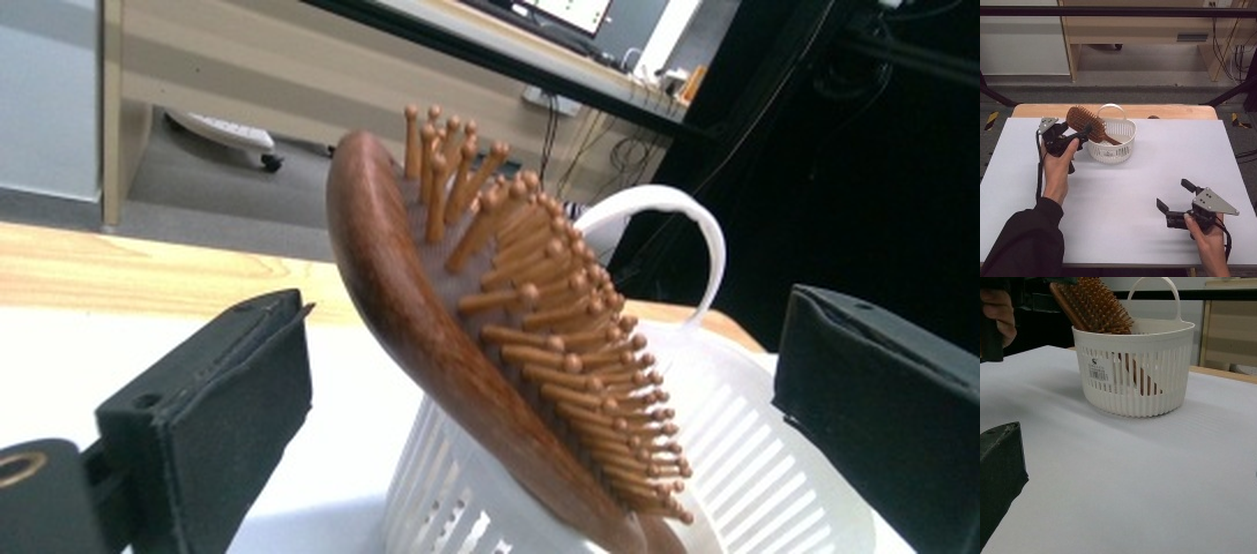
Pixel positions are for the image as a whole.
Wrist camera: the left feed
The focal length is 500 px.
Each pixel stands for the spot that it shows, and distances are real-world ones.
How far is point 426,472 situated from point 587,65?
54.75 inches

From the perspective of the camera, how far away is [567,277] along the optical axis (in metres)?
0.089

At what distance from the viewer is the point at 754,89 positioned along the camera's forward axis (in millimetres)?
1207

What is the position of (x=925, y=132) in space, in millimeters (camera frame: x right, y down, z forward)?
(941, -314, 1078)

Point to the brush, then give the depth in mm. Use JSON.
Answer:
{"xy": [509, 347], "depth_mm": 86}

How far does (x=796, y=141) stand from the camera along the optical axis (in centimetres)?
127.6

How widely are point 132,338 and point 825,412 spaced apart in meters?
0.267

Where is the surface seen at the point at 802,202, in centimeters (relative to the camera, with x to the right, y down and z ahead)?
(80.8, -19.5, 129.0)

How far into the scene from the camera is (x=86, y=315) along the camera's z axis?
23.1 centimetres

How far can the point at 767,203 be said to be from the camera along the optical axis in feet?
4.508

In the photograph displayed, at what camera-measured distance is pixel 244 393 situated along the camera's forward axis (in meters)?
0.067

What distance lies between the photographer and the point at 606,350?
0.098 meters

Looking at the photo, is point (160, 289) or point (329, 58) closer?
point (160, 289)

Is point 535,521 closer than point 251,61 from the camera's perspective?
Yes

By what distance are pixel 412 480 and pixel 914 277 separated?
1315 millimetres

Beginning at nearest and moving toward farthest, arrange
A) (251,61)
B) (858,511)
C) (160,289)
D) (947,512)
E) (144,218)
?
(947,512) < (858,511) < (160,289) < (251,61) < (144,218)

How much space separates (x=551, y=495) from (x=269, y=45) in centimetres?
124.0

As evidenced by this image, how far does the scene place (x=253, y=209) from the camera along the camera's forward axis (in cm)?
148.2
